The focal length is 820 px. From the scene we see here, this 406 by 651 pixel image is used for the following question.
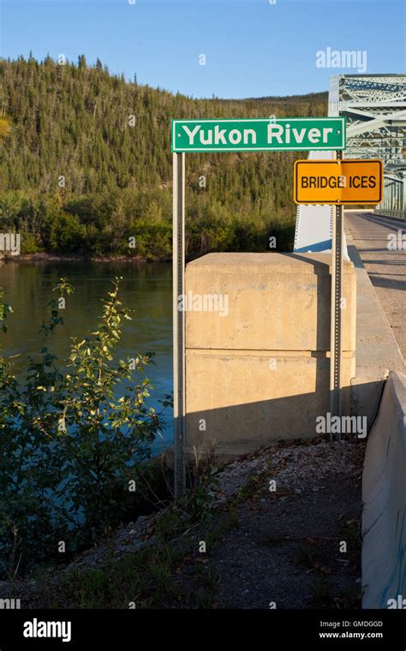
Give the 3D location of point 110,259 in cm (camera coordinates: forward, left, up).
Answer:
(7581, 860, 606)

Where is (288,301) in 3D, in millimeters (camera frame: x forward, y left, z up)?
(6742, -701, 194)

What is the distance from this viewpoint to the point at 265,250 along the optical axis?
253ft

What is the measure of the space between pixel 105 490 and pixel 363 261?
532 inches

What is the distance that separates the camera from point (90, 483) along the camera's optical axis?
7.56 meters

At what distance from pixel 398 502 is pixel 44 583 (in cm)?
251

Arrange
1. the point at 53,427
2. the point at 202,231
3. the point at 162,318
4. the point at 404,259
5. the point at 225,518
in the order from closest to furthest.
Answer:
the point at 225,518
the point at 53,427
the point at 404,259
the point at 162,318
the point at 202,231

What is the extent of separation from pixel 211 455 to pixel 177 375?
0.76 m

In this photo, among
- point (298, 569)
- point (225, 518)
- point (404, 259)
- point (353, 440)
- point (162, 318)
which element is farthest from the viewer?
point (162, 318)

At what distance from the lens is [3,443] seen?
7777mm

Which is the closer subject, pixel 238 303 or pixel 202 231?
pixel 238 303

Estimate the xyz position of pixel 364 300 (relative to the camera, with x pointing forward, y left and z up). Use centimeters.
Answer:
(1095, -216, 34)

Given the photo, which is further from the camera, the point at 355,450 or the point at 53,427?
the point at 53,427

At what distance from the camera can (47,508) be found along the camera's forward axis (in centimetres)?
764

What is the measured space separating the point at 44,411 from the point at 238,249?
70739mm

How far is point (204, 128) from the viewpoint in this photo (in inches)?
239

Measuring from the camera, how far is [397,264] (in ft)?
62.4

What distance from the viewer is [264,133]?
19.8 feet

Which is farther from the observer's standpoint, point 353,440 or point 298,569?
point 353,440

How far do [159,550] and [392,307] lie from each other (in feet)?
26.1

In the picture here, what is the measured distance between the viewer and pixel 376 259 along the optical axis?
67.0 ft

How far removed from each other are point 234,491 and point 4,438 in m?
2.64

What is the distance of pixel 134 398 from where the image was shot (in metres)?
8.03
